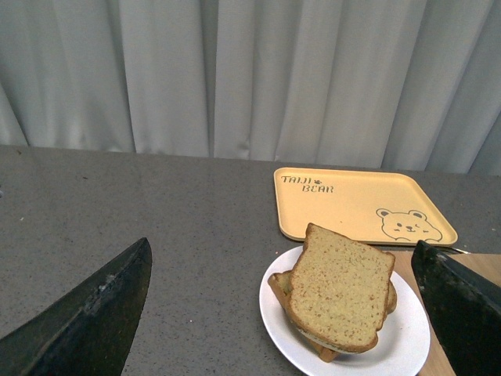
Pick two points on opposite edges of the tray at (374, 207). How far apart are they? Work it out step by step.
Real size ≈ 31.1 cm
Opposite edges: (277, 203), (438, 211)
Size in pixels = √((438 − 277)² + (211 − 203)²) = 161 px
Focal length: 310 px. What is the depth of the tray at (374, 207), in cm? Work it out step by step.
Distance from the camera = focal length × real size ÷ size in pixels = 310 × 31.1 ÷ 161 = 59.9 cm
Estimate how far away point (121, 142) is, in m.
0.741
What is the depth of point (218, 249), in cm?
48.9
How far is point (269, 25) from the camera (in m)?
0.580
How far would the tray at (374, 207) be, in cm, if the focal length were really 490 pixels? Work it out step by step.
Distance from the camera = focal length × real size ÷ size in pixels = 490 × 31.1 ÷ 161 = 94.7 cm
